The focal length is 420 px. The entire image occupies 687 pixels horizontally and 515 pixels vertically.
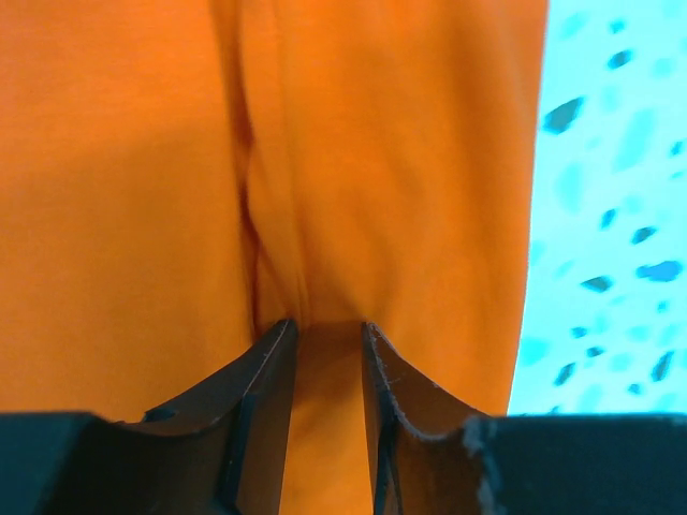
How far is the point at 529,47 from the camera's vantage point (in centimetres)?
14.4

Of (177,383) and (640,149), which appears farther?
(640,149)

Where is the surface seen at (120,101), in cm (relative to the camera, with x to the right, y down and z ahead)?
(-6.4, -4.5, 11.6)

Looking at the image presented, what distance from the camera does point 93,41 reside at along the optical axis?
0.11 m

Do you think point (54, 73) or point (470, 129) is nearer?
point (54, 73)

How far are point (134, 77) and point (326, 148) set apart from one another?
0.191 ft

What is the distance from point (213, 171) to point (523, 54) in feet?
0.37

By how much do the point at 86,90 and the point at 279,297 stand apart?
8.3cm

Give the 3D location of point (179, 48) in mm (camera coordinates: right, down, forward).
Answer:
(-48, -60, 117)

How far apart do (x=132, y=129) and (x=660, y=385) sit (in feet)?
0.93

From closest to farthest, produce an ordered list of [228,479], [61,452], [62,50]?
1. [61,452]
2. [228,479]
3. [62,50]

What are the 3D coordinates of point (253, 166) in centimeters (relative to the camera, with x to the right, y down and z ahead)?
(-3.0, -3.0, 13.1)

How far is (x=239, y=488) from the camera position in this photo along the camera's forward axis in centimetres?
7.0

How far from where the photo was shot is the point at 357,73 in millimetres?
132

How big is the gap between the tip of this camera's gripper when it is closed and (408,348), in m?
0.03

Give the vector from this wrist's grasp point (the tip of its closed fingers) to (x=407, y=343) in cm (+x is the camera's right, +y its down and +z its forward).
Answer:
(3.0, 0.7, 1.1)

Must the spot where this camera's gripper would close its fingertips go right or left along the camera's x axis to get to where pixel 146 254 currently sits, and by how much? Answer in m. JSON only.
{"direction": "left", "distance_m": 0.055}

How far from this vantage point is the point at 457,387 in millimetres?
171

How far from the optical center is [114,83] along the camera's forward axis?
11.5 centimetres

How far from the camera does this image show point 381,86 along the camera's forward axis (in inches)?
5.30

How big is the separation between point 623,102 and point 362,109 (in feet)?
0.37

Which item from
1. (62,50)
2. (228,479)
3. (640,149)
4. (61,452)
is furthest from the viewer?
(640,149)

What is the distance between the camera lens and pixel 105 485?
0.04 meters

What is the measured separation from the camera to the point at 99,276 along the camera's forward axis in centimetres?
12.6

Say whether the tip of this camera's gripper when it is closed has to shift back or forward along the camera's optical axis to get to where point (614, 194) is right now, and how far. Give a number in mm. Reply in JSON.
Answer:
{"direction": "forward", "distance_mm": 33}

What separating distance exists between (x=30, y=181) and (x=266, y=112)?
0.07 metres
